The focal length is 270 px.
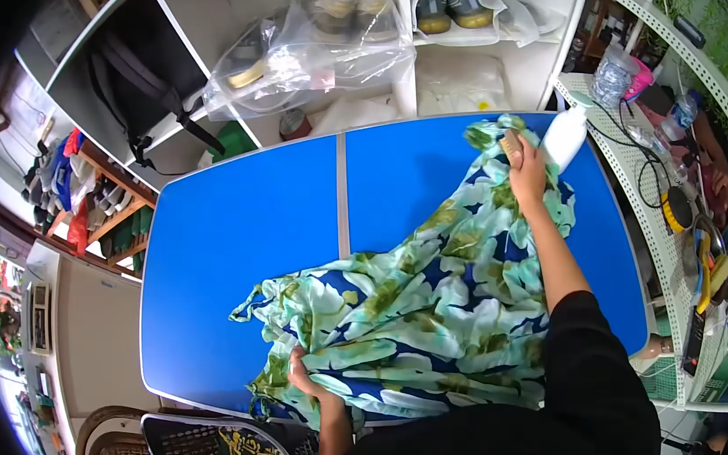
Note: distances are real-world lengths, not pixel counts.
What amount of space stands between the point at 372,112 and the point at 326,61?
1.387 feet

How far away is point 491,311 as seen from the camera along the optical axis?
357 millimetres

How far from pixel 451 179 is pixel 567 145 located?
0.242 m

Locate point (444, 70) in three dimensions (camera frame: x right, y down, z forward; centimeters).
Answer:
(25.1, -52.1, 76.3)

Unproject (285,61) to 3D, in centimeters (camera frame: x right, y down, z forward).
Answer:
(-15.5, -31.6, 43.6)

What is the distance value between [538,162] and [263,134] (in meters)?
0.755

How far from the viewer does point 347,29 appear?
0.433 metres

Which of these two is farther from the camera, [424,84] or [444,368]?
[424,84]

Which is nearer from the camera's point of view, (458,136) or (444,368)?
(444,368)

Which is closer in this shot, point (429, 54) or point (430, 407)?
point (430, 407)

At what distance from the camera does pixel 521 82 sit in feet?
2.306

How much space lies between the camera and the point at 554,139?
0.396m

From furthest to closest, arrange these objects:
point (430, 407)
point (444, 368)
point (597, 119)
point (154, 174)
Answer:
point (154, 174), point (597, 119), point (444, 368), point (430, 407)

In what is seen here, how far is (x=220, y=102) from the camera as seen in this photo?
441 millimetres

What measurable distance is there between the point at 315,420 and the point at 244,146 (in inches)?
31.49

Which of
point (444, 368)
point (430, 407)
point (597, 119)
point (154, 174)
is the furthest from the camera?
point (154, 174)

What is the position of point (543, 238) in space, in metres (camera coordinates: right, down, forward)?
(0.272, 0.014, 0.350)

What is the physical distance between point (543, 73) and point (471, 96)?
248 mm

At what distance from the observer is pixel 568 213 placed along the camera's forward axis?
423 millimetres

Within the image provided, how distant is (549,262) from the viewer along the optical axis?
0.324m

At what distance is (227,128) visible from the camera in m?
0.766

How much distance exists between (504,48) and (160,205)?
49.09 inches

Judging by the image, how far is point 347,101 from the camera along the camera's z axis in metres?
0.902
